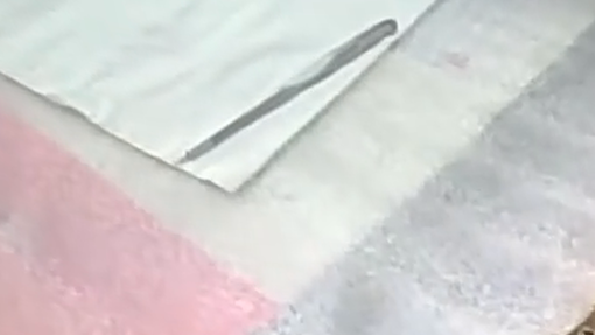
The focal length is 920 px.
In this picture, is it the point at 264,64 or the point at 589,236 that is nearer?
the point at 589,236

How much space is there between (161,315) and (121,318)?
0.52 inches

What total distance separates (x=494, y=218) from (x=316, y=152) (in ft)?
0.234

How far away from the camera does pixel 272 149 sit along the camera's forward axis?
0.339m

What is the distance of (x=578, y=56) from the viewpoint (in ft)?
1.154

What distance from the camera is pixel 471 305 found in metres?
0.269

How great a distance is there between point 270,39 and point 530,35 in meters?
0.109

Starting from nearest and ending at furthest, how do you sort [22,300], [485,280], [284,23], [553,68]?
[485,280] < [22,300] < [553,68] < [284,23]

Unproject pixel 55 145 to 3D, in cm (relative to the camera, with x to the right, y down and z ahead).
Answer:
(-9.2, -0.8, 35.9)

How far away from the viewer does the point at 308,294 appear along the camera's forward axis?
286mm

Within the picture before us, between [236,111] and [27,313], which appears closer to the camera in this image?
[27,313]

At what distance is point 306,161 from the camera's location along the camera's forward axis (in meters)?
0.333

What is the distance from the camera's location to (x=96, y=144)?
0.354 m

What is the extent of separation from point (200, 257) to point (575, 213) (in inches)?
4.89

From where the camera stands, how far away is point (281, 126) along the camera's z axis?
346mm

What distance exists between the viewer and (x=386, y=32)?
0.379 metres

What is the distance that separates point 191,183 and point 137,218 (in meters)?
0.023

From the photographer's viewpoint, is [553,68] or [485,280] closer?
[485,280]

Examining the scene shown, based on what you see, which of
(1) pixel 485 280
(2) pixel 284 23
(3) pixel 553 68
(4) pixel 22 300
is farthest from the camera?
(2) pixel 284 23

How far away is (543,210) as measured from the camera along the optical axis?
295 millimetres

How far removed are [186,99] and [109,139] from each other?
35 mm

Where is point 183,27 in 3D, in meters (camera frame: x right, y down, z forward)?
(-0.049, -0.061, 0.407)

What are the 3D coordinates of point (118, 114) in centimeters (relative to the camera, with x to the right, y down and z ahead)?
(-6.9, -2.0, 36.2)
